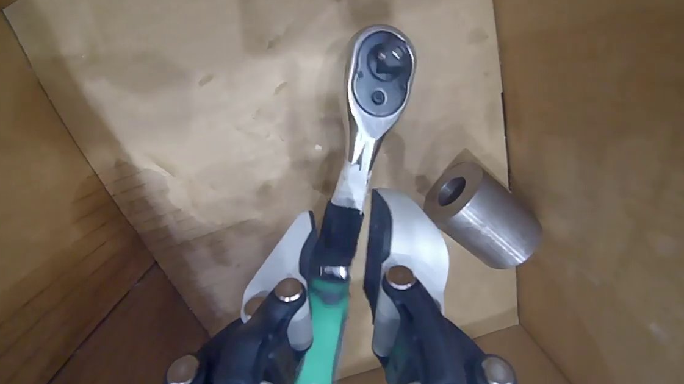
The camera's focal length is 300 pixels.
Before I do anything, I need to know how wide the short metal cylinder is. [inches] Return JSON.
=> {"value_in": 1.6}
nearer the camera? the ratchet wrench or the short metal cylinder
Return JSON.
=> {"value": "ratchet wrench"}
